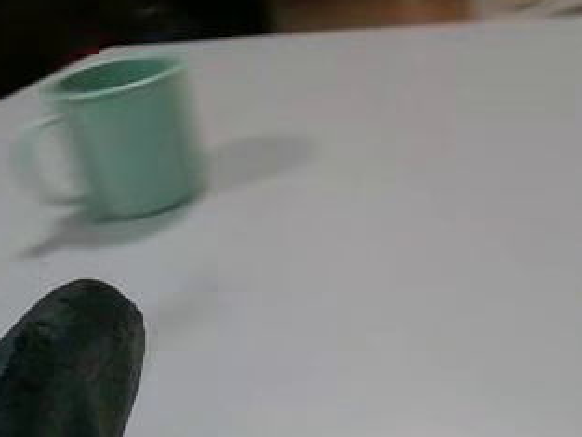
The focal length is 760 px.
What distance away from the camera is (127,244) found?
1.413 ft

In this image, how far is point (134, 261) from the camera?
410 mm

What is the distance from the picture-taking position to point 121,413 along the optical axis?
3.79 inches

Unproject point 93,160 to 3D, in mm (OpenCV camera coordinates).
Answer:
(-112, -32, 439)

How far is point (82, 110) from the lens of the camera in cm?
42.6

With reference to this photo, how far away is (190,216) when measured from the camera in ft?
1.48

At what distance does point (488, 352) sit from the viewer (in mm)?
284

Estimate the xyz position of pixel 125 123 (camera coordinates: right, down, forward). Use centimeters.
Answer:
(-9.2, -5.2, 43.0)

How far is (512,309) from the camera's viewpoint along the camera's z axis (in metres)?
0.31

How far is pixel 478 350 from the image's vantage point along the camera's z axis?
0.29m

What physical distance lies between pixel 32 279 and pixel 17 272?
1.8 centimetres

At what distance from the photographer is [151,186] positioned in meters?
0.45

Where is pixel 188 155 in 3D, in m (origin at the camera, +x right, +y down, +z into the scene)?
(-0.061, -0.037, 0.460)
